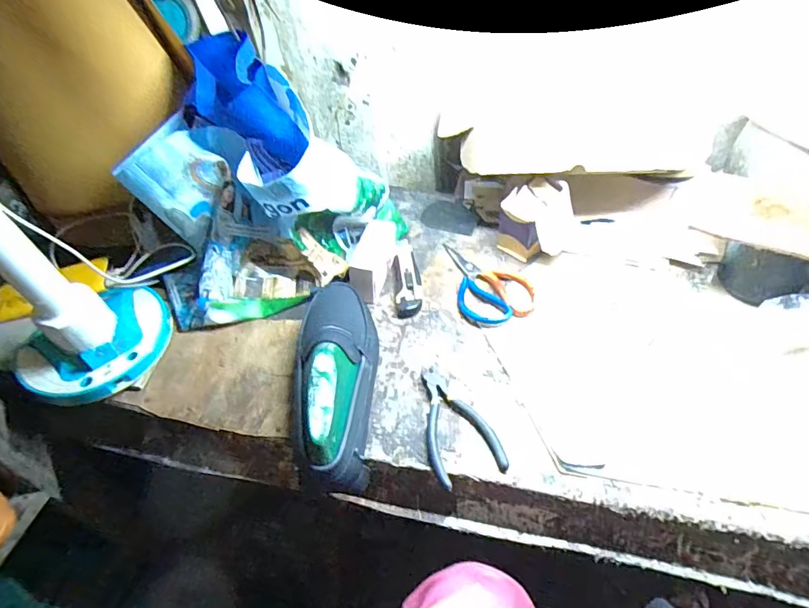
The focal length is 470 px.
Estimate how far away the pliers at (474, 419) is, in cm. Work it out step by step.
Edge pixels: (421, 372), (506, 472)
True span parallel to the image plane ≈ 14.6 cm
Apparent span = √((506 − 421)² + (472 − 372)²) = 131 px
Distance = focal length × true span / apparent span = 470 × 14.6 / 131 = 52.4 cm
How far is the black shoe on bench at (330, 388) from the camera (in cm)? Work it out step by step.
Edge pixels: (342, 281), (325, 492)
True span parallel to the image plane ≈ 24.0 cm
Apparent span = √((342 − 325)² + (492 − 281)²) = 212 px
Distance = focal length × true span / apparent span = 470 × 24.0 / 212 = 53.2 cm
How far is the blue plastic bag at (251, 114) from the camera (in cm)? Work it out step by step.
Edge pixels: (189, 44), (298, 163)
True span parallel to the image plane ≈ 20.8 cm
Apparent span = √((298 − 189)² + (163 − 44)²) = 161 px
Distance = focal length × true span / apparent span = 470 × 20.8 / 161 = 60.7 cm
